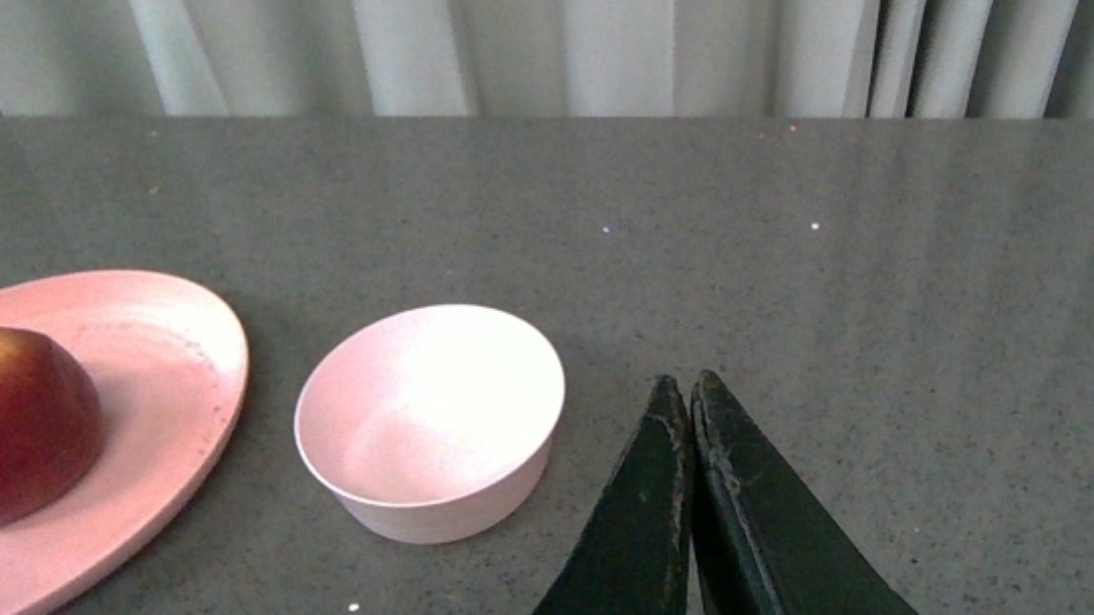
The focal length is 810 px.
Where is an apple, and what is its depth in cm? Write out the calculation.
Position in the image: (39, 398)
Opposite edges: (41, 333), (41, 507)
Apparent size = 507 - 333 = 174 px
Real size ≈ 7.7 cm
Distance from the camera = focal length * real size / apparent size = 810 * 7.7 / 174 = 35.8 cm
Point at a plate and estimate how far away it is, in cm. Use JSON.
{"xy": [160, 341], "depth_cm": 44.9}
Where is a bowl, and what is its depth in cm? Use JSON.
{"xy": [428, 416], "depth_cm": 40.5}
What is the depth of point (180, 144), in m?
0.67
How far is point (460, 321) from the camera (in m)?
0.41
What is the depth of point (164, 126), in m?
0.70
